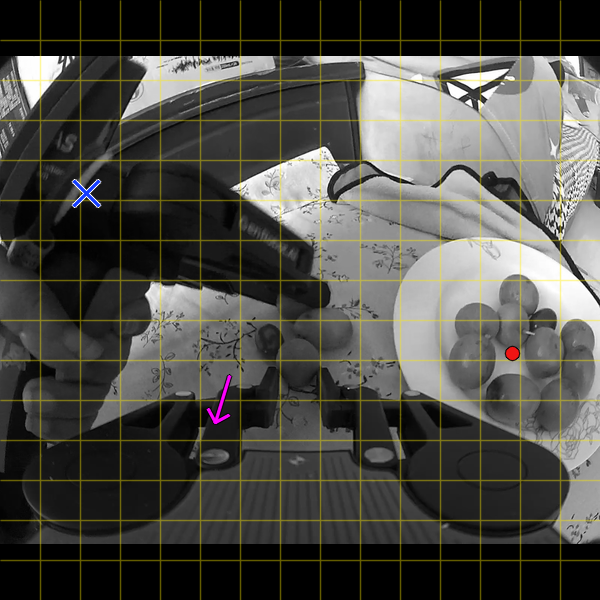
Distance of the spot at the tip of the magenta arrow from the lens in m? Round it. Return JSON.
{"estimate_m": 0.07}
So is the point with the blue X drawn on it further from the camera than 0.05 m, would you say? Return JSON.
{"estimate": true}
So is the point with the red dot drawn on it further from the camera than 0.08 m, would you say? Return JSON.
{"estimate": true}
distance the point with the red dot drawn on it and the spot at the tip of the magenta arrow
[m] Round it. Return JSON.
{"estimate_m": 0.18}
